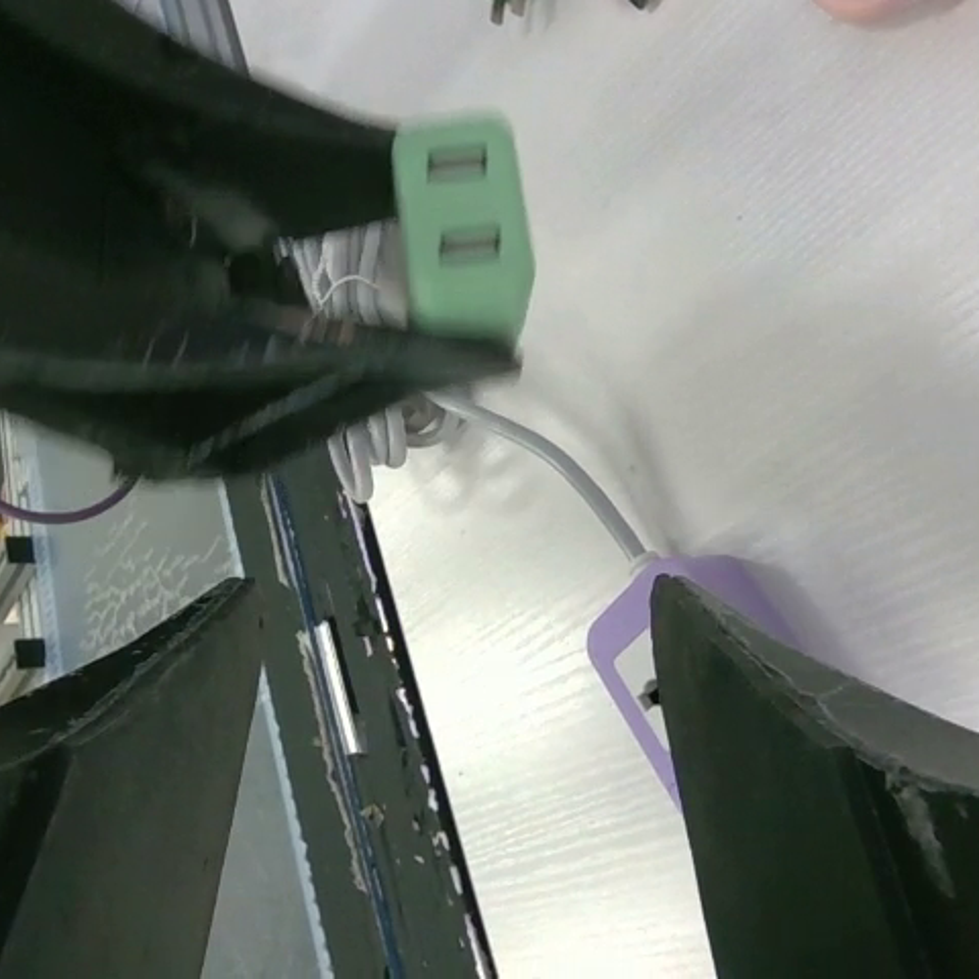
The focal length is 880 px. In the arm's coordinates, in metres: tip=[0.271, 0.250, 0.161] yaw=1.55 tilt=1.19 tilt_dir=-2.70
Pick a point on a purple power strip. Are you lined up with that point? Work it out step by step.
Purple power strip: at (621, 633)
Going straight down, the gripper lands at: (853, 584)
Offset right in the image ~ -0.062 m
Offset up in the image ~ -0.015 m
Image right, in the arm's axes = (cos(yaw), sin(yaw)) = (cos(1.55), sin(1.55)) = (0.021, 1.000)
Image up, in the arm's axes = (-sin(yaw), cos(yaw)) = (-1.000, 0.021)
Move = offset right * image right + offset up * image up = -0.062 * (0.021, 1.000) + (-0.015) * (-1.000, 0.021) = (0.014, -0.062) m
Goal = tip + move = (0.271, 0.250) + (0.014, -0.062) = (0.285, 0.188) m
Length of the move = sqrt(0.014**2 + (-0.062)**2) = 0.064 m
Lined up (within 0.02 m)? 0.064 >= 0.02, so no
